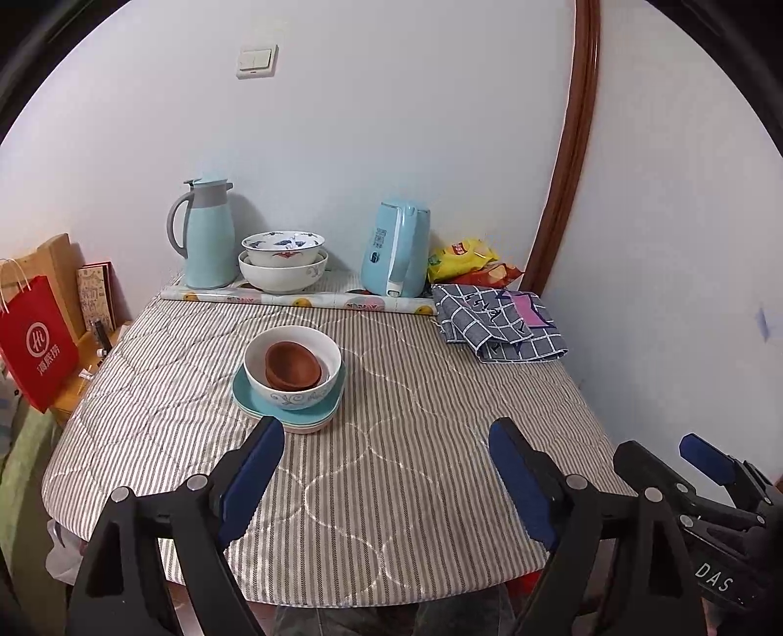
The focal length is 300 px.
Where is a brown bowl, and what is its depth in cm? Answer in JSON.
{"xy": [292, 367], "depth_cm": 36.8}
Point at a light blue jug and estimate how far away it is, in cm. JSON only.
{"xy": [395, 257], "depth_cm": 53.5}
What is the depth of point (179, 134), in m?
0.459
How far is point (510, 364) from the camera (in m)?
0.534
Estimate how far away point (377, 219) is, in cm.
59.1
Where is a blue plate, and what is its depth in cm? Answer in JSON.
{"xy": [254, 405], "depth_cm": 33.0}
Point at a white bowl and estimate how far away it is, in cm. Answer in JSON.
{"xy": [319, 343], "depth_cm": 39.4}
